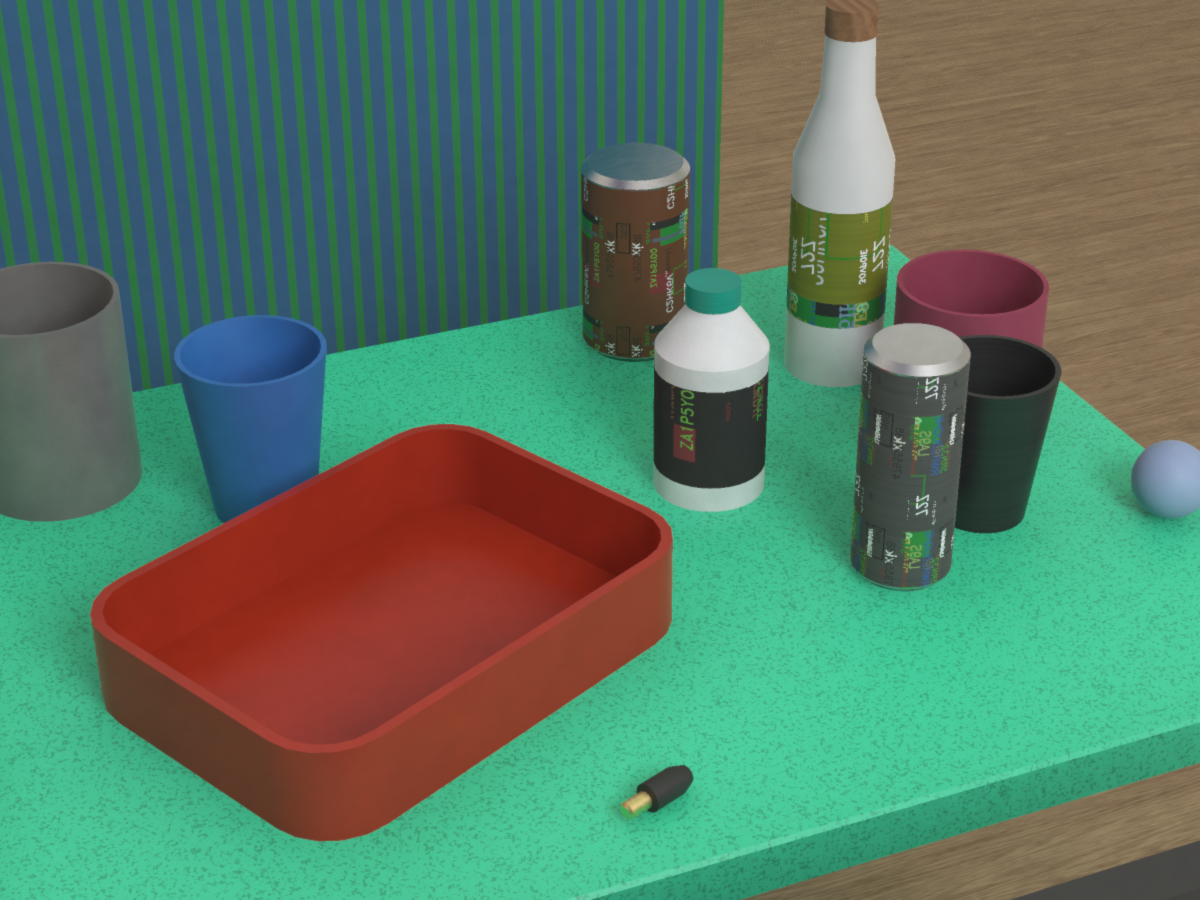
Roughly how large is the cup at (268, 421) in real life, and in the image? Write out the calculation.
Real span ~ 10.2 cm
Edges: (240, 316), (287, 490)
Apparent span = sqrt((287 - 240)**2 + (490 - 316)**2) = 180 px
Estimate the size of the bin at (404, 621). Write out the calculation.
Real span ~ 27.0 cm
Edges: (159, 749), (636, 502)
Apparent span = sqrt((636 - 159)**2 + (749 - 502)**2) = 537 px
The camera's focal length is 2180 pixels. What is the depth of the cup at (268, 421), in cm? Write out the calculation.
Depth = focal length * real span / apparent span = 2180 * 10.2 / 180 = 123.5 cm
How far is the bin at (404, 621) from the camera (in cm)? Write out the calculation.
Depth = focal length * real span / apparent span = 2180 * 27.0 / 537 = 109.6 cm
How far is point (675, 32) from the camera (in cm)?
169.3
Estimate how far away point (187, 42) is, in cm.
154.4
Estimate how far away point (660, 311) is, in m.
1.34
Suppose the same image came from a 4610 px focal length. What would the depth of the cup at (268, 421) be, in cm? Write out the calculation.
Depth = focal length * real span / apparent span = 4610 * 10.2 / 180 = 261.2 cm
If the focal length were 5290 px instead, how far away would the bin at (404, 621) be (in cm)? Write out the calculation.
Depth = focal length * real span / apparent span = 5290 * 27.0 / 537 = 266.0 cm
